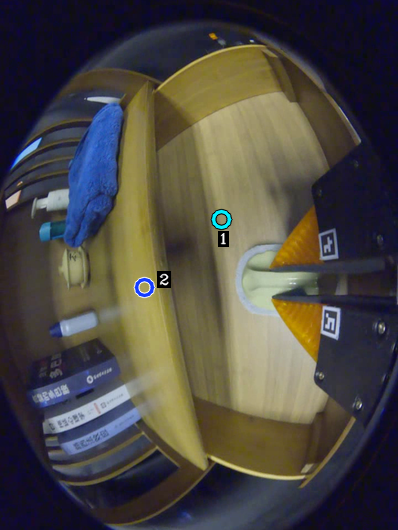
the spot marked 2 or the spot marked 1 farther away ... The spot marked 1
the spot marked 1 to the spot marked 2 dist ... 14.8 centimetres
